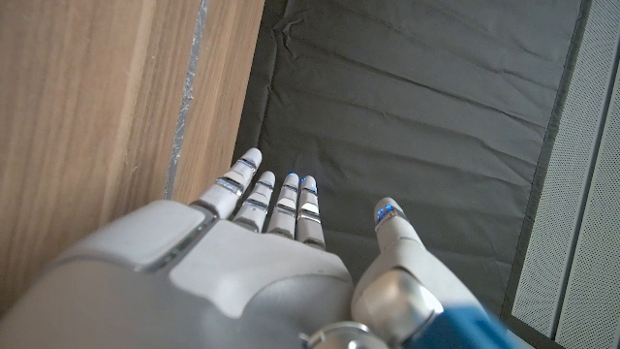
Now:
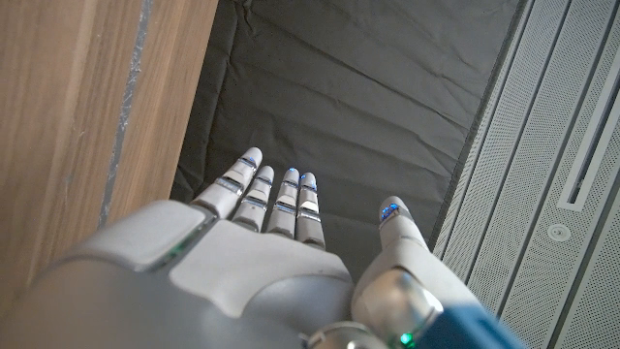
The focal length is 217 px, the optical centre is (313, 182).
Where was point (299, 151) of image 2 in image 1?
[347, 172]
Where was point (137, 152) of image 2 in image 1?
[188, 186]
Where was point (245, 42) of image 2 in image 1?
[285, 66]
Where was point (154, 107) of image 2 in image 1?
[204, 137]
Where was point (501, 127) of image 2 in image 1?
[571, 124]
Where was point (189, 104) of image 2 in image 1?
[234, 134]
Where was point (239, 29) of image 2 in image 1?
[279, 55]
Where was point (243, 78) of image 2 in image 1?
[285, 102]
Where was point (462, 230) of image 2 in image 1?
[539, 249]
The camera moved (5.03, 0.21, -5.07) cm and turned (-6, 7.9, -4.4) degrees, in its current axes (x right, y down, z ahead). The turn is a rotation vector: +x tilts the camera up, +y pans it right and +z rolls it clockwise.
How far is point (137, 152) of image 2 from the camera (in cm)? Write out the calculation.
Same point in image 1: (188, 186)
Lens distortion: small
Corrected for the turn = (188, 186) rotated by (6, -7.9, 4.4) degrees = (144, 151)
Disparity in x = 144 - 137 = 7 px, too small to triangulate
Estimated depth ~ 31.4 cm
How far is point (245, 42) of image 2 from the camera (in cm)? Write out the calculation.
Same point in image 1: (285, 66)
Lens distortion: small, but non-square pixels can throw off triangulation
Estimated depth ~ 50.4 cm
